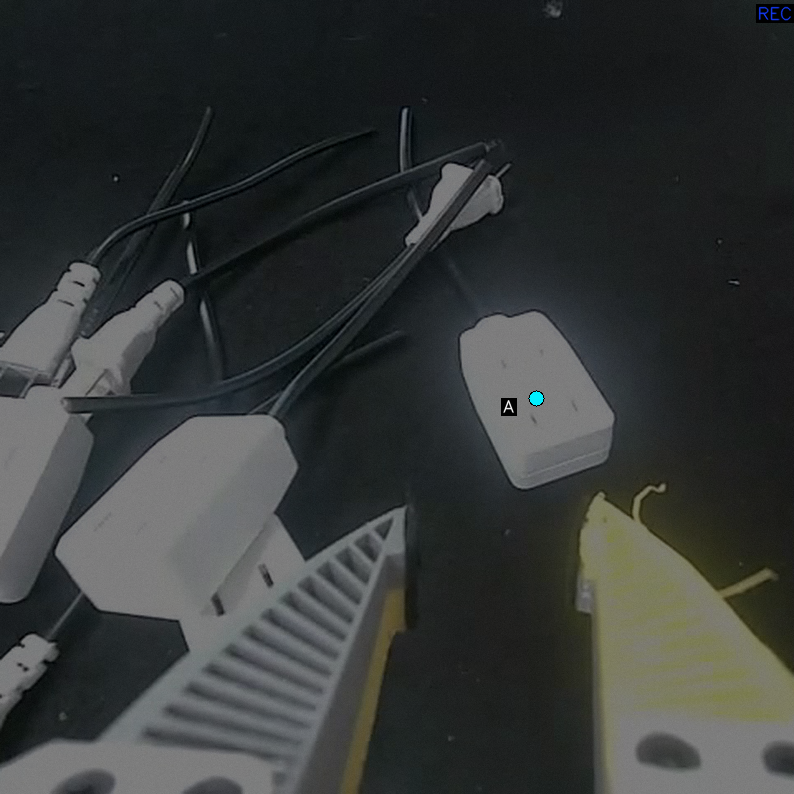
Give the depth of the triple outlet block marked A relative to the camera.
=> 20.5 cm
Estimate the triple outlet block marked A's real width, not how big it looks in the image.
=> 3.3 cm
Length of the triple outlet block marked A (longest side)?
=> 5.3 cm
